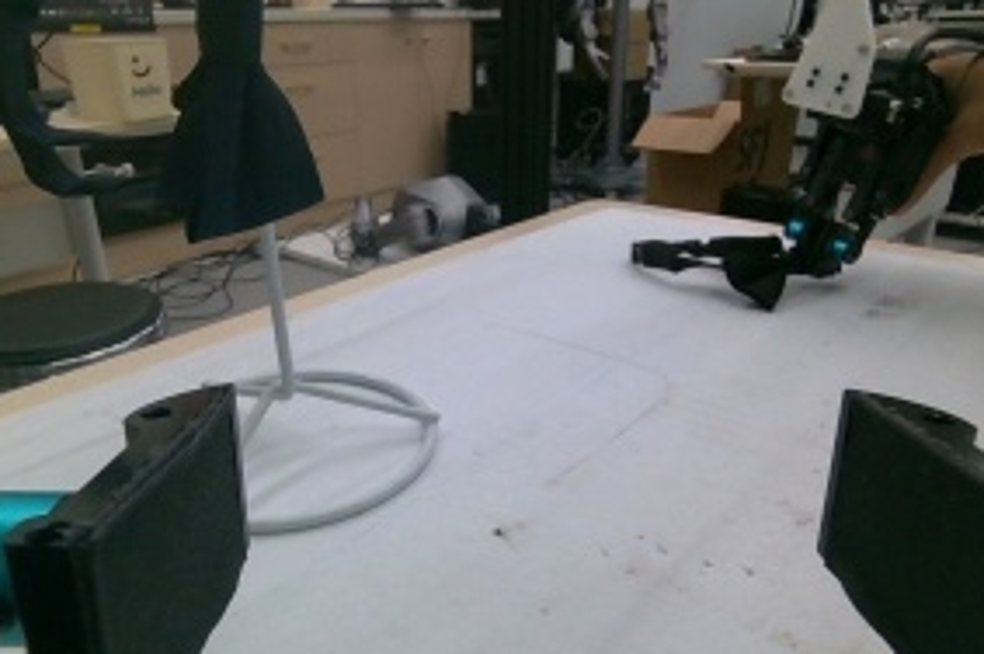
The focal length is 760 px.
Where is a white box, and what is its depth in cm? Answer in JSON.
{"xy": [119, 71], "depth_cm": 141.3}
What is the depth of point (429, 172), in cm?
349.8
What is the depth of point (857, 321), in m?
0.468
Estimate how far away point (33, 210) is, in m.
1.760
